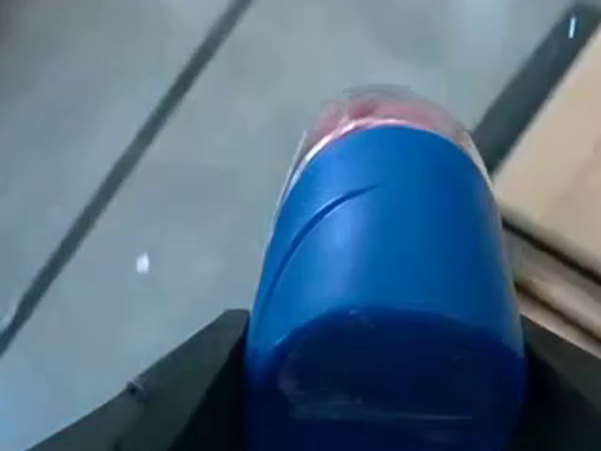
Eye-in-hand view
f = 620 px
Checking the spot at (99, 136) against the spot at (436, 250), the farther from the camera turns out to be the spot at (99, 136).
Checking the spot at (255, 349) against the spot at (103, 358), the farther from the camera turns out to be the spot at (103, 358).
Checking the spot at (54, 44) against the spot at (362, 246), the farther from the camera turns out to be the spot at (54, 44).
